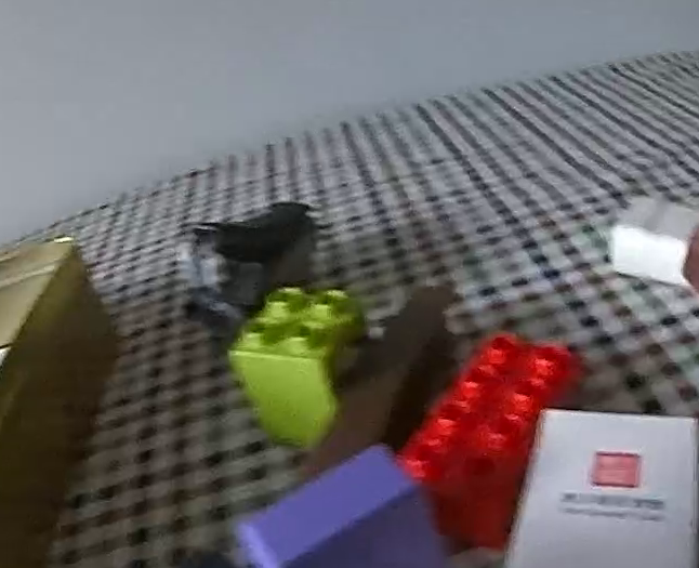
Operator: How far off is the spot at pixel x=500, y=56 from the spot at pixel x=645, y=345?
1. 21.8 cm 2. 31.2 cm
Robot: 2
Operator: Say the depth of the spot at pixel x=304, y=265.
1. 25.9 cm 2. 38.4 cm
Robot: 1
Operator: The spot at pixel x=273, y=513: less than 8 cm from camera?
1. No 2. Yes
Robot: 1
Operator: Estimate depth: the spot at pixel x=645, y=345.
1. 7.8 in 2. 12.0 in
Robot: 1
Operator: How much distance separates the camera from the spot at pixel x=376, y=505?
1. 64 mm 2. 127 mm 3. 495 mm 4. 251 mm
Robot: 2
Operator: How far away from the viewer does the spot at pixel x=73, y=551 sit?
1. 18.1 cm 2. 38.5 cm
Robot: 1
